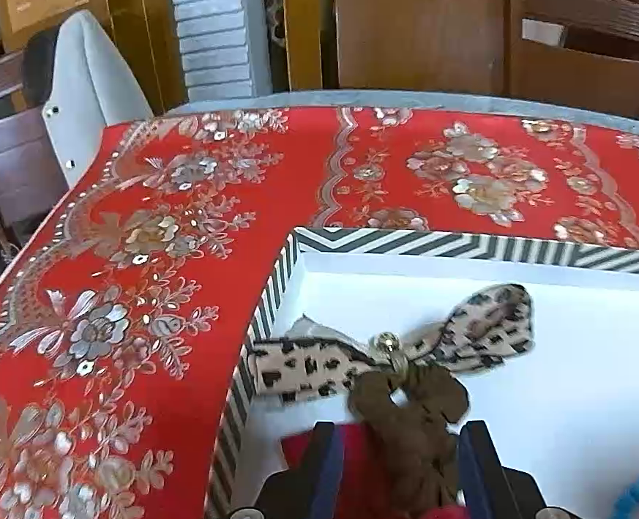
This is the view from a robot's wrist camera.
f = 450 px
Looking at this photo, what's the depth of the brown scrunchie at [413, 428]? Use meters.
0.179 m

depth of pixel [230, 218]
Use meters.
0.368 m

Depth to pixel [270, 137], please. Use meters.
0.477 m

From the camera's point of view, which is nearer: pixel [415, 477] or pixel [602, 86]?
pixel [415, 477]

